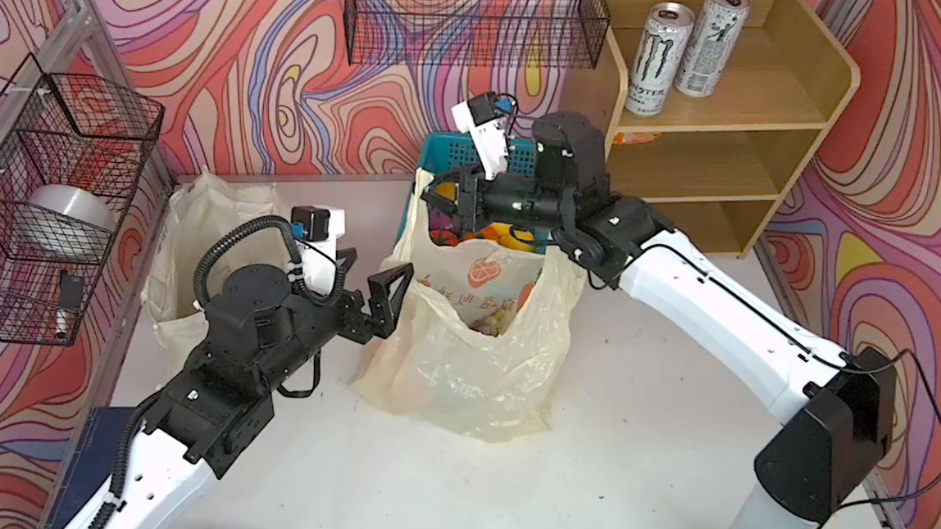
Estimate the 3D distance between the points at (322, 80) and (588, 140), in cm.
67.8
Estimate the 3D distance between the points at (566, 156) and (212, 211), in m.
0.601
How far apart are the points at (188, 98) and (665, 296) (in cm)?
93.7
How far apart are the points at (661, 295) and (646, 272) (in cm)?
2.5
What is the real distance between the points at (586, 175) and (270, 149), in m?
0.816
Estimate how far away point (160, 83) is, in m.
1.104
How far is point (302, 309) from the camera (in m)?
0.593
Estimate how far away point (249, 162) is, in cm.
125.0
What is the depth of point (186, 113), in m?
1.153
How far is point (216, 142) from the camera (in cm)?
120.9
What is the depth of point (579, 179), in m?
0.576
